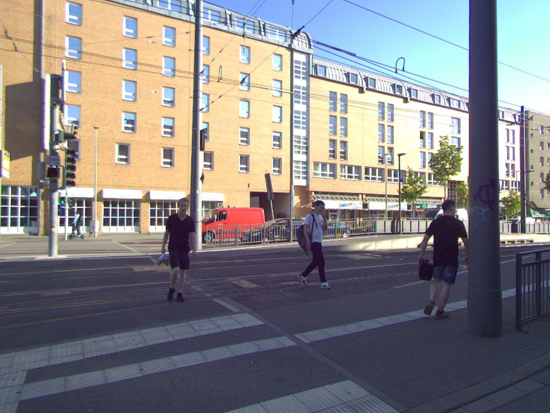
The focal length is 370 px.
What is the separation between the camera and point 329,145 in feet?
151

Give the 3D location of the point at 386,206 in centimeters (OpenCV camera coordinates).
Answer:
(1443, -3, 4695)

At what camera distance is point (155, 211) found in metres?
34.5

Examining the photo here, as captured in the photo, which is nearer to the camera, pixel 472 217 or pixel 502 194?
pixel 472 217

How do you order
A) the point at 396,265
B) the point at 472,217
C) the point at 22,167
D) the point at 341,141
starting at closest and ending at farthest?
the point at 472,217
the point at 396,265
the point at 22,167
the point at 341,141

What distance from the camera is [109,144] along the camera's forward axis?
107ft

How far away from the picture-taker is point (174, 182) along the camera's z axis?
3503cm

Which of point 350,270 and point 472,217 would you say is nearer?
point 472,217

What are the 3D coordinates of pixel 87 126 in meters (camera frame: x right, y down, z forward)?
(-15.92, -6.50, 31.76)

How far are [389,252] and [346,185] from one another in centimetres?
3115

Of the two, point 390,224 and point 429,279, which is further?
point 390,224

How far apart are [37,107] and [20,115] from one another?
135cm

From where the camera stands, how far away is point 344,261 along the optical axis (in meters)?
11.2

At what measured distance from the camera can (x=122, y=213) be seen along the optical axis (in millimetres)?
38928

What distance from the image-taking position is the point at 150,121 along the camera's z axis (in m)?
34.2

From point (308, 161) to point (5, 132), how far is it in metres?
27.9

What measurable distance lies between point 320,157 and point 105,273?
3605 cm

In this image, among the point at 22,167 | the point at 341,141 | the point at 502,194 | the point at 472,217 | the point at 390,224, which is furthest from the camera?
the point at 502,194

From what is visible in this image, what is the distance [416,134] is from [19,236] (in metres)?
46.2

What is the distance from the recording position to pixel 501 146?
59.9 m

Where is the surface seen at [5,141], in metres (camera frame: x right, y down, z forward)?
(-20.90, -4.87, 29.24)

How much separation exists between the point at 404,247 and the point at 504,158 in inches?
2189

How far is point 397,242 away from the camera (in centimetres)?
1705
